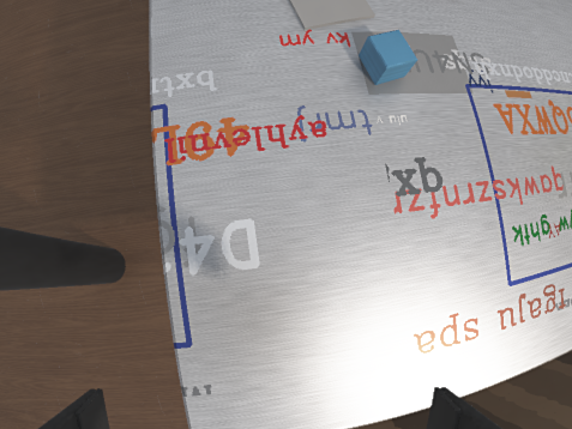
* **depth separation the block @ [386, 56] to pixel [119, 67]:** 0.720 m
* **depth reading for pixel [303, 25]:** 0.223 m
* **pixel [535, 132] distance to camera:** 0.236 m
